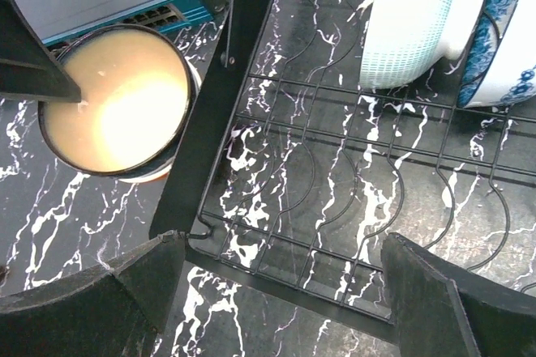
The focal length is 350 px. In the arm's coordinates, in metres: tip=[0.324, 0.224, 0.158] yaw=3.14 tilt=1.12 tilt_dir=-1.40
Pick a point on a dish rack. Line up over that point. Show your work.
Dish rack: at (323, 163)
Where the gripper would land: (345, 255)
Error right in the image: about -0.016 m
Error up in the image: about 0.078 m
Image right, in the arm's axes = (cos(yaw), sin(yaw)) = (cos(3.14), sin(3.14)) = (-1.000, 0.002)
Image up, in the arm's axes = (-sin(yaw), cos(yaw)) = (-0.002, -1.000)
Move = error right * image right + error up * image up = -0.016 * (-1.000, 0.002) + 0.078 * (-0.002, -1.000) = (0.016, -0.078) m
Goal = tip + move = (0.324, 0.224) + (0.016, -0.078) = (0.340, 0.146) m
Distance to move = sqrt(0.016^2 + (-0.078)^2) = 0.080 m
Lined up before moving (within 0.02 m)? 0.080 >= 0.02, so no
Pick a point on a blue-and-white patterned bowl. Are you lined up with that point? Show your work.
Blue-and-white patterned bowl: at (514, 66)
Where the gripper would land: (345, 255)
Error right in the image: about 0.111 m
Error up in the image: about 0.089 m
Image right, in the arm's axes = (cos(yaw), sin(yaw)) = (cos(3.14), sin(3.14)) = (-1.000, 0.002)
Image up, in the arm's axes = (-sin(yaw), cos(yaw)) = (-0.002, -1.000)
Move = error right * image right + error up * image up = 0.111 * (-1.000, 0.002) + 0.089 * (-0.002, -1.000) = (-0.111, -0.089) m
Goal = tip + move = (0.324, 0.224) + (-0.111, -0.089) = (0.213, 0.135) m
Distance to move = sqrt((-0.111)^2 + (-0.089)^2) = 0.142 m
Lined up (within 0.02 m)? 0.142 >= 0.02, so no
